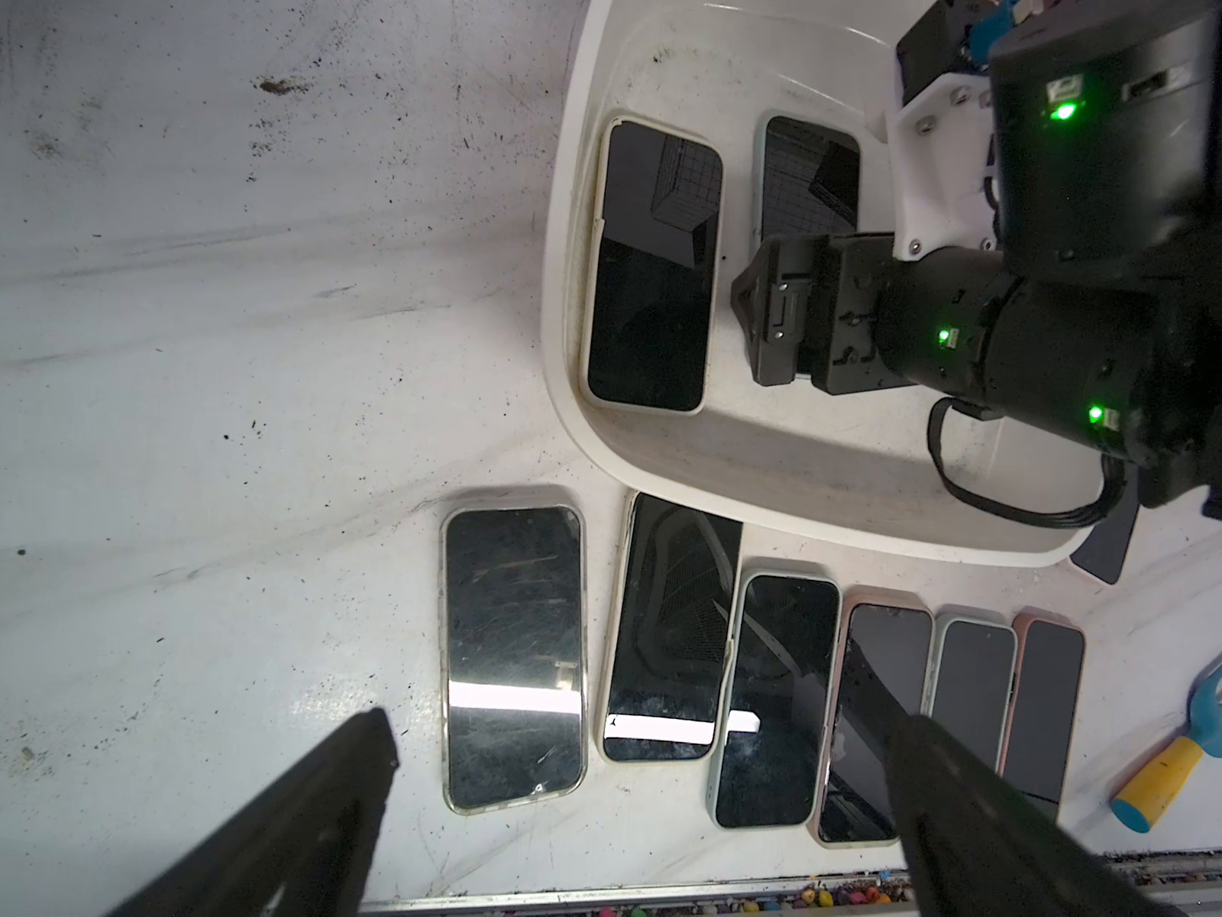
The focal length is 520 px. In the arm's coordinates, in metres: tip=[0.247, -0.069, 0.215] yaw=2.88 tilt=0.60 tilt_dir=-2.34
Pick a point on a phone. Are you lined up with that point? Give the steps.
Phone: pixel (676, 597)
Spot straight below the gripper: (534, 567)
Offset right in the image ~ 0.082 m
Offset up in the image ~ -0.020 m
Image right, in the arm's axes = (cos(yaw), sin(yaw)) = (cos(2.88), sin(2.88)) = (-0.966, 0.259)
Image up, in the arm's axes = (-sin(yaw), cos(yaw)) = (-0.259, -0.966)
Move = offset right * image right + offset up * image up = 0.082 * (-0.966, 0.259) + (-0.020) * (-0.259, -0.966) = (-0.074, 0.041) m
Goal = tip + move = (0.247, -0.069) + (-0.074, 0.041) = (0.173, -0.028) m
Distance to move = sqrt((-0.074)**2 + 0.041**2) = 0.085 m
Lined up (within 0.02 m)? 0.085 >= 0.02, so no
